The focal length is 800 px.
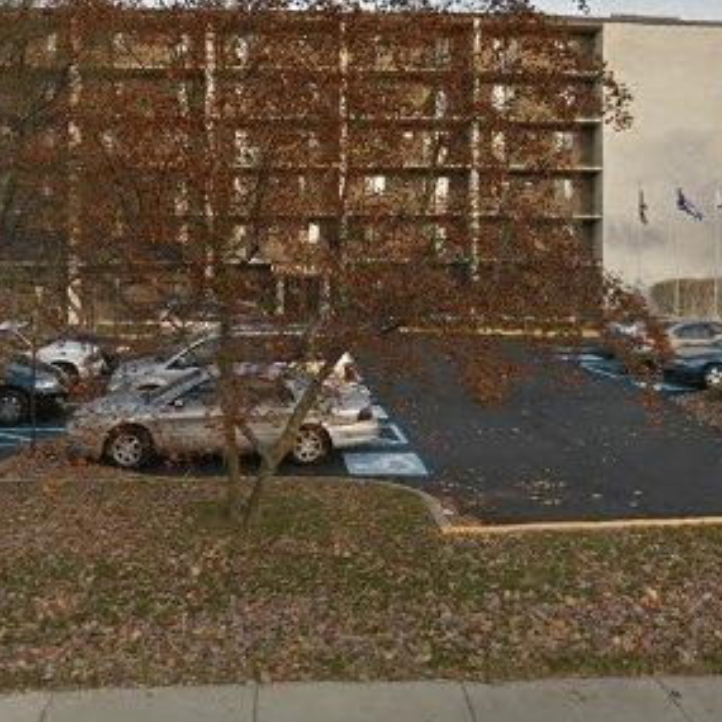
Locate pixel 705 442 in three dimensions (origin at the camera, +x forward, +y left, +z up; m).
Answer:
(12.18, -5.14, -1.15)

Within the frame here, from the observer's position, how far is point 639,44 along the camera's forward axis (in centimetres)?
4757

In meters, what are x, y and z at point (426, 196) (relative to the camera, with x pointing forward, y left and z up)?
(6.01, -0.50, 1.28)

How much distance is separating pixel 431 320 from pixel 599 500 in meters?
3.93

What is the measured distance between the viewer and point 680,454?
11.3m

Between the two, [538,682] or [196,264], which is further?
[196,264]

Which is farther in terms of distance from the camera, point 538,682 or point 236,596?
point 236,596

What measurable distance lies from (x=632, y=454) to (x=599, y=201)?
127ft

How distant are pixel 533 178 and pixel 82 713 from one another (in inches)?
183

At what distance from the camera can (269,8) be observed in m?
5.50

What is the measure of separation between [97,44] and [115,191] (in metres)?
1.18

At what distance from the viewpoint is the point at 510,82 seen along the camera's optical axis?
5.90m

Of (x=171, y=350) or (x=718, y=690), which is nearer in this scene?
(x=718, y=690)

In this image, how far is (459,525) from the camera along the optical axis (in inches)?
297

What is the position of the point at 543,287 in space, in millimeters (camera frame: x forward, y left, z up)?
(5952, -1354, 575)

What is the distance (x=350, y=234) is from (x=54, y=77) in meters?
2.88

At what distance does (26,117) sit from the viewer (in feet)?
20.6

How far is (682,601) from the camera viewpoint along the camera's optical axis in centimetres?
569

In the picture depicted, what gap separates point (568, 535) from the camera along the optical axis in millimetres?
7125

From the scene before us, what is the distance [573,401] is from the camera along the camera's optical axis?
15.9m

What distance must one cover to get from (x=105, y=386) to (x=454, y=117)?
3.61 meters
